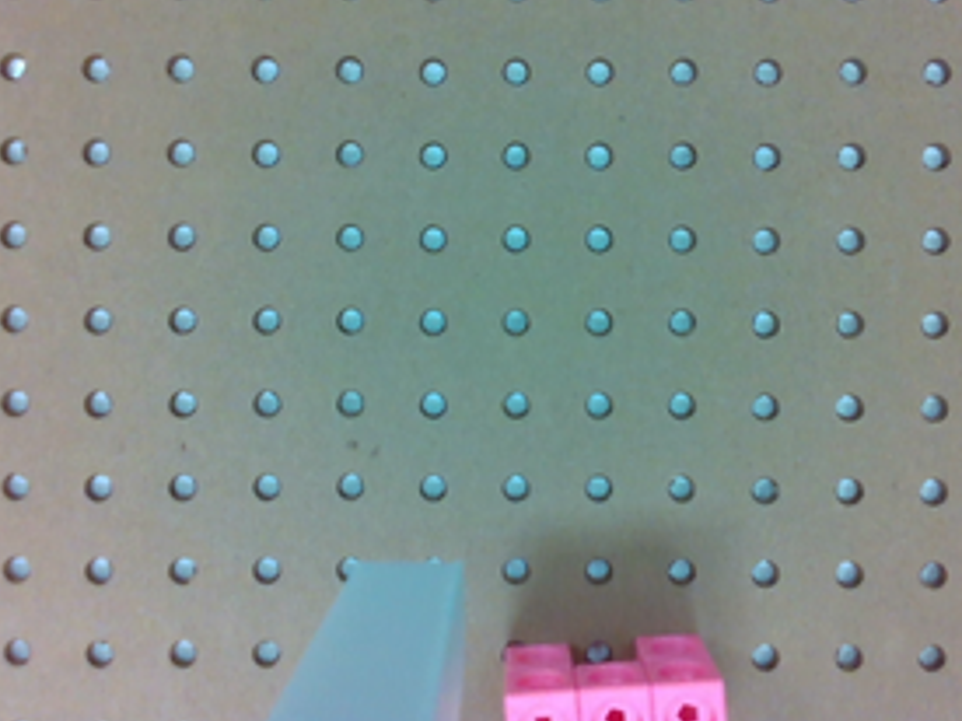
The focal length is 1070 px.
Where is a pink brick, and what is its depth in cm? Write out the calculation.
Location: (613, 691)
Edge pixels: (578, 698), (652, 698)
Size in pixels = 652 - 578 = 74 px
Physical size ≈ 1.9 cm
Depth = focal length × physical size / size in pixels = 1070 × 1.9 / 74 = 27.5 cm
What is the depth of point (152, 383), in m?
0.321
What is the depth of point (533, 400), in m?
0.321
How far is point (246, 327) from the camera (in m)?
0.321
